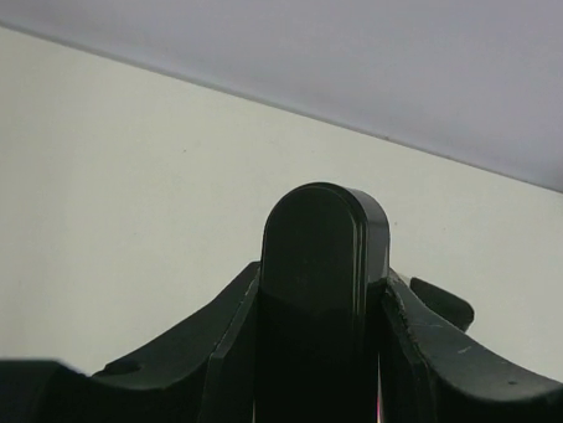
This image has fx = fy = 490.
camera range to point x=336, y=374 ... 107mm
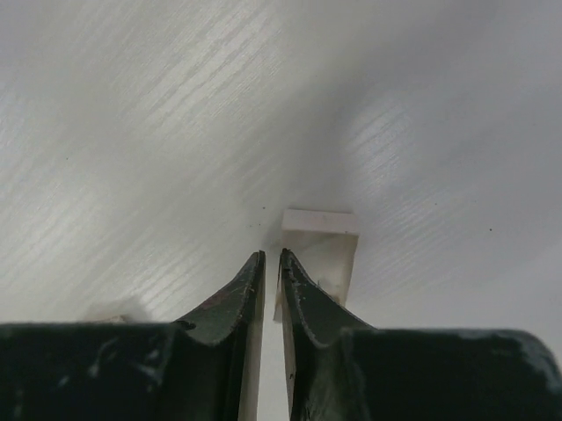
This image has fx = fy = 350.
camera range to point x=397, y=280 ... 156mm
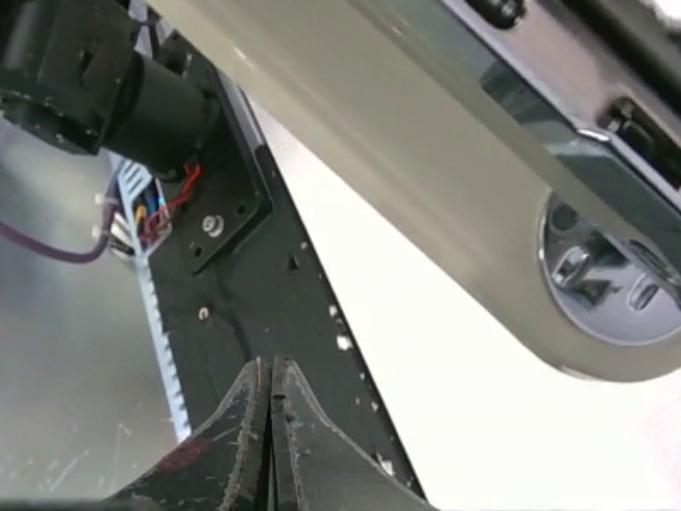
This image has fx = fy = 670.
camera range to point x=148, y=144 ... 408mm
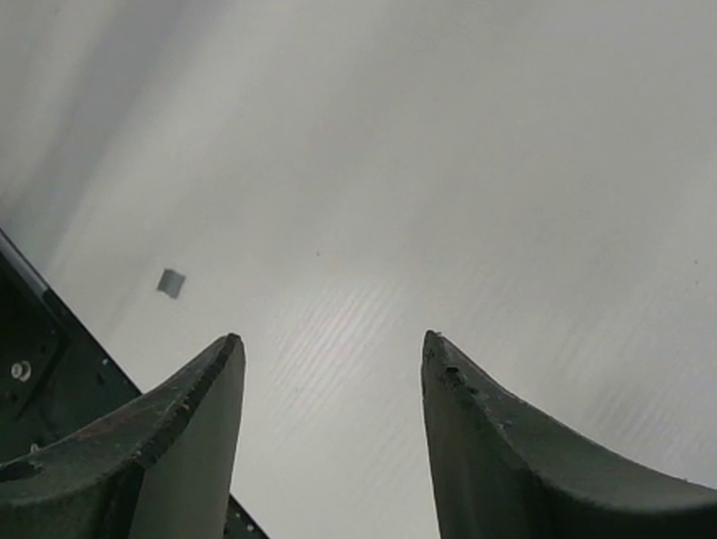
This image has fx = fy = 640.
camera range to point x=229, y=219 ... 374mm
